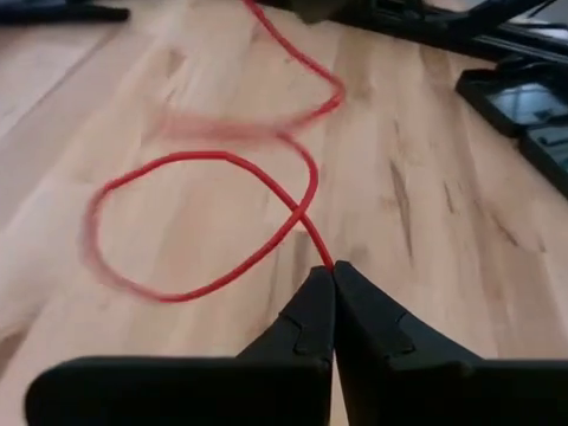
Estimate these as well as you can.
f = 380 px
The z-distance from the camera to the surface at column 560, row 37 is 53.2 cm.
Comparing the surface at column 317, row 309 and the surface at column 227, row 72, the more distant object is the surface at column 227, row 72.
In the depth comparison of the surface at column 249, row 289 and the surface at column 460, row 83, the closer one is the surface at column 249, row 289.
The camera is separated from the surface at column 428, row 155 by 33.0 cm.
